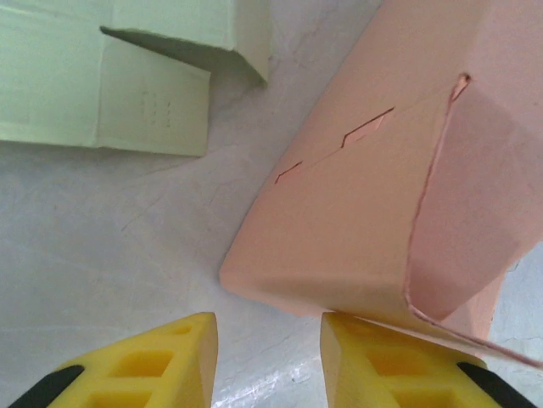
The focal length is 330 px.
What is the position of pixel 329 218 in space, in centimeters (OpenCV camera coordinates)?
(1.5, 0.3, 7.9)

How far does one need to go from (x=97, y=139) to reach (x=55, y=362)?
0.075 metres

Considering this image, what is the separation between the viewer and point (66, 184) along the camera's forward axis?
0.115 metres

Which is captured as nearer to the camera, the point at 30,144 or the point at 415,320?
the point at 415,320

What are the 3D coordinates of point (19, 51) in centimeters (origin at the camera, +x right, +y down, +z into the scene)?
(-7.2, -4.5, 9.7)

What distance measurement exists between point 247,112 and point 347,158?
77 mm

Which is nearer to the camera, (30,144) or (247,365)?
(30,144)

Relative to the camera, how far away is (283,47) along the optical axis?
0.549 feet

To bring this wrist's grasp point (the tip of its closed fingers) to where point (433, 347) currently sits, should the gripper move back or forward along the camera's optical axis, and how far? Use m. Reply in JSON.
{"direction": "back", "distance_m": 0.024}

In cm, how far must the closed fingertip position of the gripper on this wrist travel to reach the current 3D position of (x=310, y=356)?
7.9

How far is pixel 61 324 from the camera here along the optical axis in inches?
4.37

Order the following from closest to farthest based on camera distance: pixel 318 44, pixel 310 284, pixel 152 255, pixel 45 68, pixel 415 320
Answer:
pixel 415 320, pixel 310 284, pixel 45 68, pixel 152 255, pixel 318 44

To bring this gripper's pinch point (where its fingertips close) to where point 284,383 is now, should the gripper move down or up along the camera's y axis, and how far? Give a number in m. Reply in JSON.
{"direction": "down", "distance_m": 0.046}

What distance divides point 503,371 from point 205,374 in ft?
0.864

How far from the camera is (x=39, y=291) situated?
0.357ft

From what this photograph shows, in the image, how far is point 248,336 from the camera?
14.4 centimetres

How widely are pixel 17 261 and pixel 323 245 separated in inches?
3.90

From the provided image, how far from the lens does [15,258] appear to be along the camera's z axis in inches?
4.19

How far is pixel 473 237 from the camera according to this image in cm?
6.7

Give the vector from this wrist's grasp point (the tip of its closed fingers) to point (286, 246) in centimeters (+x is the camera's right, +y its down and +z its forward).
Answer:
(0.5, -2.4, 0.0)

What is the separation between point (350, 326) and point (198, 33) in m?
0.107

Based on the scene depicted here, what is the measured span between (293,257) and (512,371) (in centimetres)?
26.5

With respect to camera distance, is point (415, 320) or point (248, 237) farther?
point (248, 237)

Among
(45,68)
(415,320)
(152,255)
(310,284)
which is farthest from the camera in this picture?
(152,255)

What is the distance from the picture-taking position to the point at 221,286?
139 millimetres

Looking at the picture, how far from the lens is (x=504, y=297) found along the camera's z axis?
252mm

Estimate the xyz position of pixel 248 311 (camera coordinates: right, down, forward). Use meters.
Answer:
(-0.008, 0.046, 0.145)
